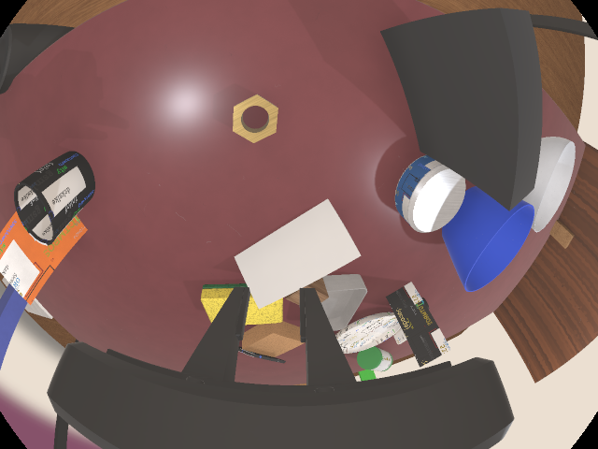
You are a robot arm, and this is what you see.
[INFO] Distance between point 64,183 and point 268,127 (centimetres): 18.5 cm
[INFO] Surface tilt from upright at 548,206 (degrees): 13 deg
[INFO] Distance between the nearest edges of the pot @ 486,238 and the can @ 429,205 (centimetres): 2.1 cm
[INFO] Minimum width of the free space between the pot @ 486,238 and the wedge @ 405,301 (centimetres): 6.9 cm
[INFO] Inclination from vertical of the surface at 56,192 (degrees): 0 deg
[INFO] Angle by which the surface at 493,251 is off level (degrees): 76 deg
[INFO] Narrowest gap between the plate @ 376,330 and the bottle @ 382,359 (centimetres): 3.4 cm
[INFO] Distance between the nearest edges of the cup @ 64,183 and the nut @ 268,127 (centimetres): 15.6 cm
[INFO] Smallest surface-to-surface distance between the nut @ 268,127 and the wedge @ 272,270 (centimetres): 8.5 cm
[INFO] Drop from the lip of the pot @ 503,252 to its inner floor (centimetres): 8.4 cm
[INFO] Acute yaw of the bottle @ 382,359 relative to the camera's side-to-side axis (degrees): 52 deg
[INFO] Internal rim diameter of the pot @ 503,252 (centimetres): 14.6 cm
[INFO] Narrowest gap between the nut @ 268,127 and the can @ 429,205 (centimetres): 13.5 cm
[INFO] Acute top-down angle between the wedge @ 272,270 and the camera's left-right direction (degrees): 32 deg
